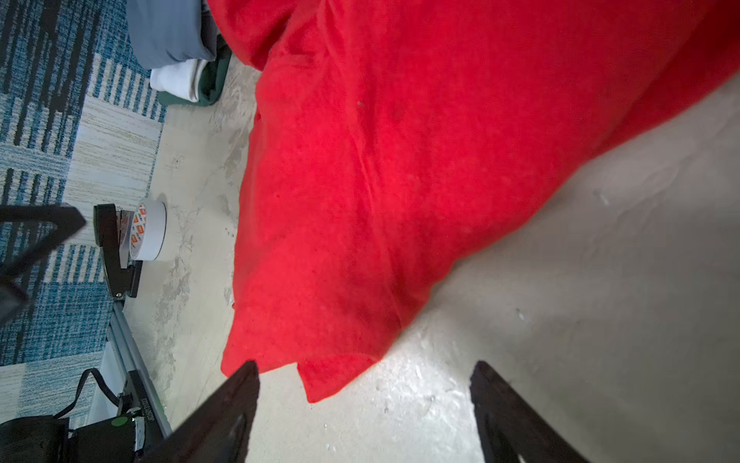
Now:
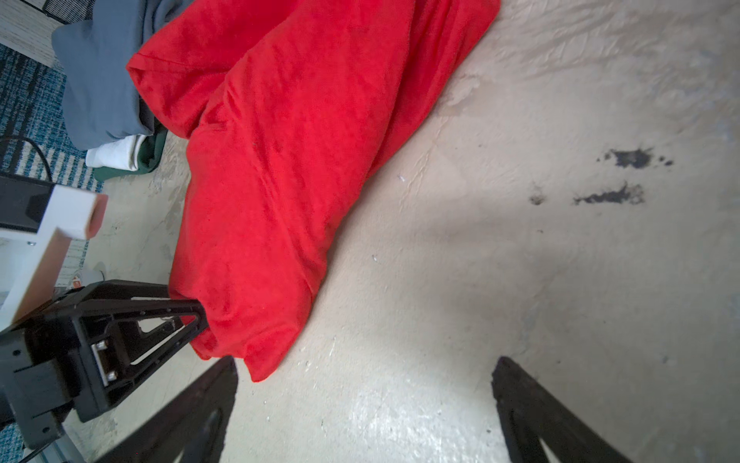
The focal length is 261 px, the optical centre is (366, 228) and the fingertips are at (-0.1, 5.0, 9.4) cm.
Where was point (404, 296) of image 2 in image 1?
[572, 398]
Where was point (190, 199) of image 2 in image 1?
[256, 161]
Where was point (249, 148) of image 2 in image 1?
[350, 108]
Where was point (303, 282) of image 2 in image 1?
[391, 314]
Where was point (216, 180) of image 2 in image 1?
[292, 144]
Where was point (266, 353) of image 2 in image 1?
[327, 373]
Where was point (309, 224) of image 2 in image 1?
[425, 251]
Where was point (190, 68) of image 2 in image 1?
out of view
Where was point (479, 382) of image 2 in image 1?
out of view
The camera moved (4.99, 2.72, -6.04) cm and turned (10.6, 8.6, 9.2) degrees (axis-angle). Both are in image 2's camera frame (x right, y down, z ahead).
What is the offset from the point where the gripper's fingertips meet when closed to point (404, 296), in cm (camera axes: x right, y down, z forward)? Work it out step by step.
In image 1: (572, 398)
Lens distortion: small
With the camera's turn undone = (572, 398) rotated by (-10.6, -8.6, -9.2) degrees = (564, 416)
Parallax in x = 564 - 404 = 160 px
Pixels from centre = 564 - 366 = 198 px
Depth = (focal length * move right - pixels from centre * move ahead) / parallax = (261 * 4.99 - 198 * (-6.04)) / 160 = (1302.39 - (-1195.92)) / 160 = 2498.31 / 160 = 15.6 cm
Right of the camera ~ 2.3 cm
Down from the camera ~ 3.8 cm
Offset = (right, down, depth) - fingertips = (2.3, 3.8, 15.6) - (-0.1, 5.0, 9.4) = (2.4, -1.2, 6.2) cm
Would closing now pinch that exact spot? no
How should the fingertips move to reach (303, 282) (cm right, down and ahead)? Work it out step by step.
In image 1: (391, 314)
Lens distortion: small
With the camera's turn undone = (391, 314) rotated by (-10.6, -8.6, -9.2) degrees = (371, 368)
Parallax in y = 368 - 282 = 86 px
Pixels from centre = 368 - 228 = 140 px
Depth = (focal length * move down - pixels from centre * move ahead) / parallax = (261 * 2.72 - 140 * (-6.04)) / 86 = (709.92 - (-845.6)) / 86 = 1555.52 / 86 = 18.1 cm
Right of the camera ~ -4.3 cm
Down from the camera ~ 3.5 cm
Offset = (right, down, depth) - fingertips = (-4.3, 3.5, 18.1) - (-0.1, 5.0, 9.4) = (-4.2, -1.5, 8.7) cm
Would closing now pinch that exact spot? no
